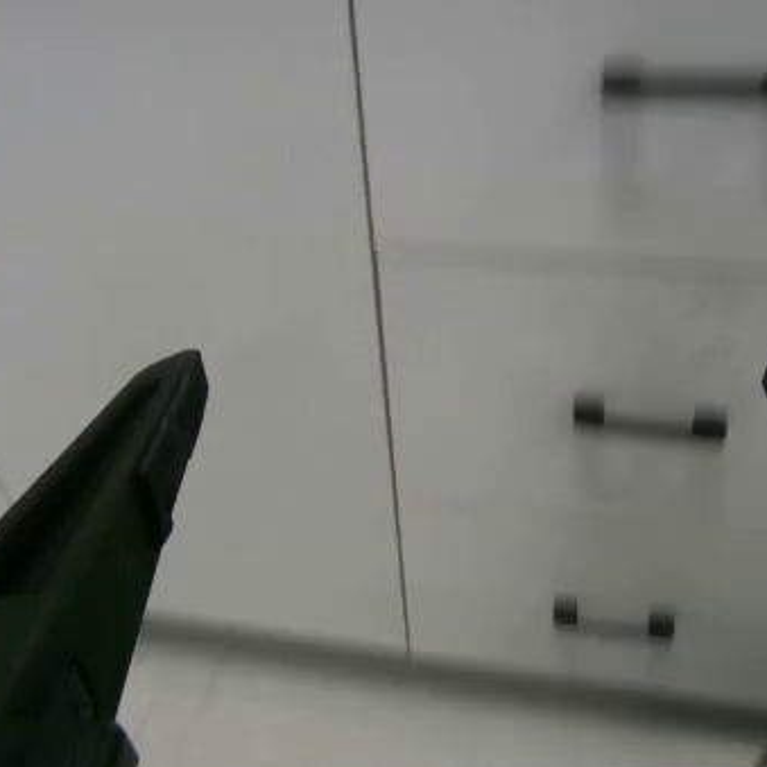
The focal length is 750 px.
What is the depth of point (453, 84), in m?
0.400
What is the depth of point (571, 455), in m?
0.527
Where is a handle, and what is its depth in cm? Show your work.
Pixel: (704, 428)
Edge pixels: (574, 412), (727, 426)
Size in the image = √((727 - 574)² + (426 - 412)²) = 154 px
Physical size ≈ 9.9 cm
Distance = focal length · physical size / size in the image = 750 · 9.9 / 154 = 48.2 cm
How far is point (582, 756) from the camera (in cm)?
72.9
